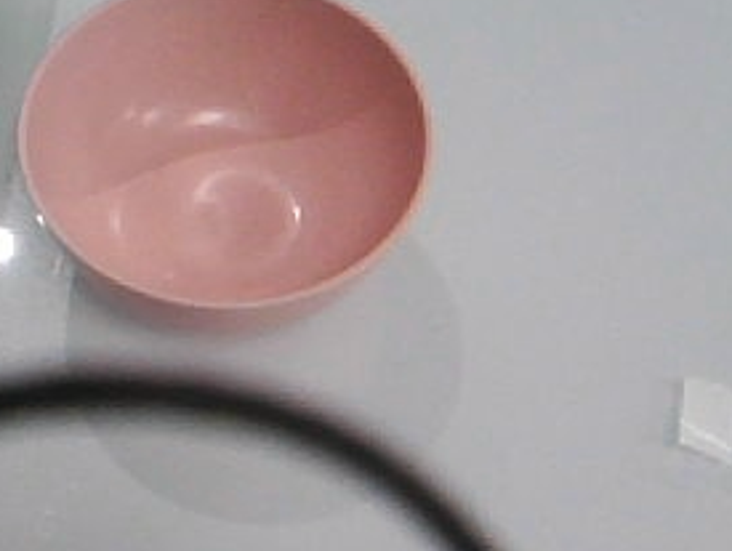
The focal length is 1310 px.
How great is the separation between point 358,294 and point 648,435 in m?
0.11

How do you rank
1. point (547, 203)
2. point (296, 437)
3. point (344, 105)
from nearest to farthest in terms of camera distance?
point (296, 437), point (344, 105), point (547, 203)

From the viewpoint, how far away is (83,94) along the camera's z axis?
458mm

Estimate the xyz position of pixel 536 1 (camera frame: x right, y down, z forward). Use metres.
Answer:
(0.067, -0.109, 0.546)

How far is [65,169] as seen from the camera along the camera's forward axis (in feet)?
1.48

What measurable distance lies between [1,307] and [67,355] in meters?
0.03

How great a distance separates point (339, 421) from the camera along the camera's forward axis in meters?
0.44

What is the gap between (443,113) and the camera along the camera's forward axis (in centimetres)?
51.2

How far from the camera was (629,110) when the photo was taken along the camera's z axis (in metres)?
0.52

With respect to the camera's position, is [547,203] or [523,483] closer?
[523,483]

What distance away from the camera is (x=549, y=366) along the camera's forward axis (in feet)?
1.51

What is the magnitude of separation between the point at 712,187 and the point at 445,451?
149mm

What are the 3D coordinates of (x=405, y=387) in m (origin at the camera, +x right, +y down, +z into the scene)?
(0.013, 0.038, 0.449)

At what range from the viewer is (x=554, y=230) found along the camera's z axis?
48.9cm

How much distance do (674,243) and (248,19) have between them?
17.2 centimetres

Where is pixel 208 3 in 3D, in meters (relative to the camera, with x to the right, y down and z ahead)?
(-0.056, -0.097, 0.470)

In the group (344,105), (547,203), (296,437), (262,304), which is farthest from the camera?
(547,203)

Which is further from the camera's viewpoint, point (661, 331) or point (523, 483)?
point (661, 331)

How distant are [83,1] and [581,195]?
0.684ft

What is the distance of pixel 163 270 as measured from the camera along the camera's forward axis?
0.45 meters

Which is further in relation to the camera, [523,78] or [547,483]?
[523,78]

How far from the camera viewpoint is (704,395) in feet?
1.50

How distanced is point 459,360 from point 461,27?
14.9 cm
